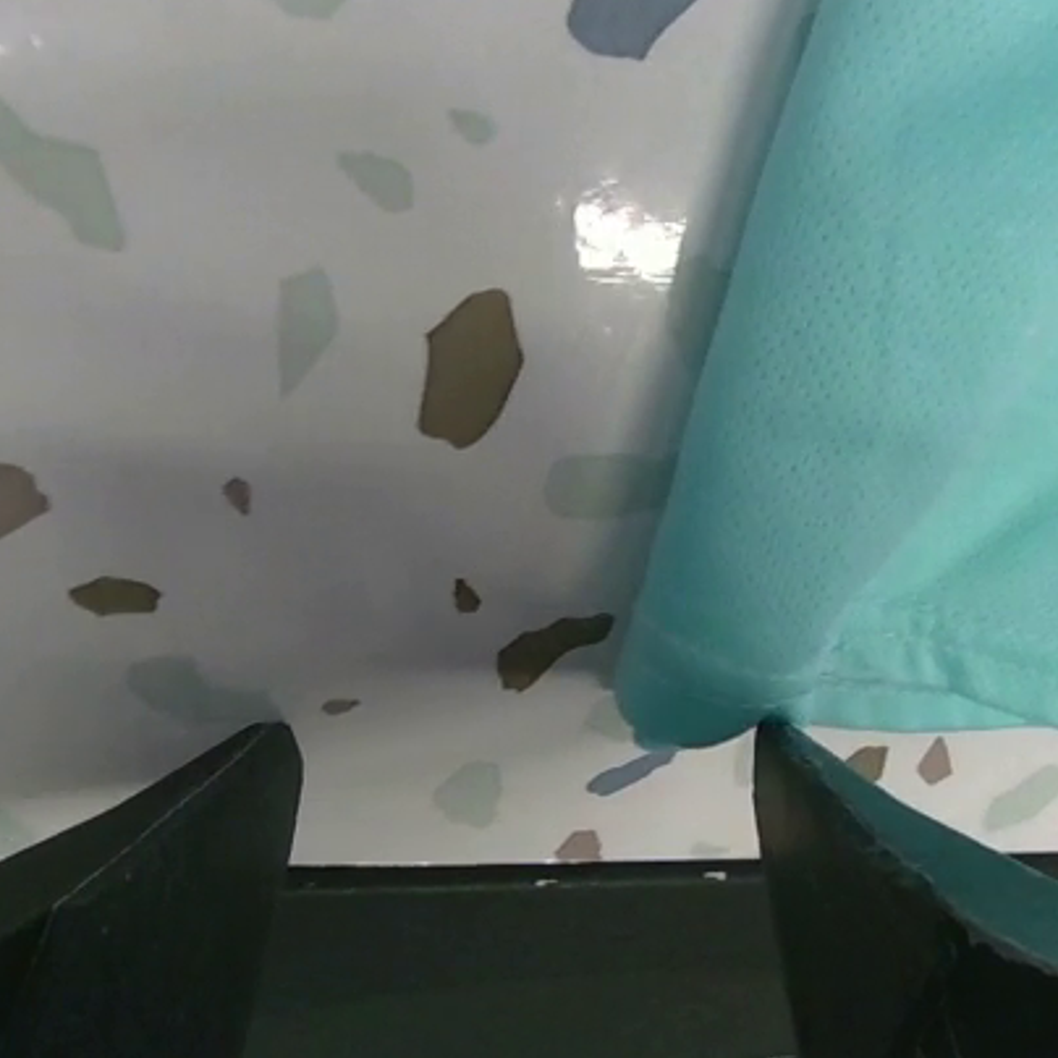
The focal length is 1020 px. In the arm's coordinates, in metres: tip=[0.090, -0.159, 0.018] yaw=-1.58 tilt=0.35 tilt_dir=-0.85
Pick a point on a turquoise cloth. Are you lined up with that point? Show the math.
Turquoise cloth: pixel (1040, 449)
Going straight down, the gripper lands at: (504, 695)
Gap right in the picture ≈ 0.081 m
Gap up in the picture ≈ 0.035 m
Picture right, in the arm's axes = (cos(yaw), sin(yaw)) = (cos(-1.58), sin(-1.58)) = (-0.009, -1.000)
Picture up, in the arm's axes = (-sin(yaw), cos(yaw)) = (1.000, -0.009)
Move = gap right × picture right + gap up × picture up = 0.081 × (-0.009, -1.000) + 0.035 × (1.000, -0.009) = (0.034, -0.081) m
New position = tip + move = (0.090, -0.159) + (0.034, -0.081) = (0.124, -0.240) m
Length of the move = √(0.034² + (-0.081)²) = 0.088 m
Lined up (within 0.02 m)? 0.088 ≥ 0.02, so no
